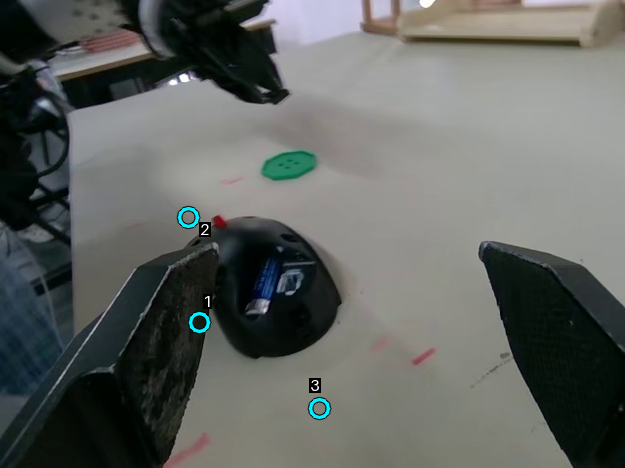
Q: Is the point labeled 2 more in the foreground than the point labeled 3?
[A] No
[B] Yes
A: A
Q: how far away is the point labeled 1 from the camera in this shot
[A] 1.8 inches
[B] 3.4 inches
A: B
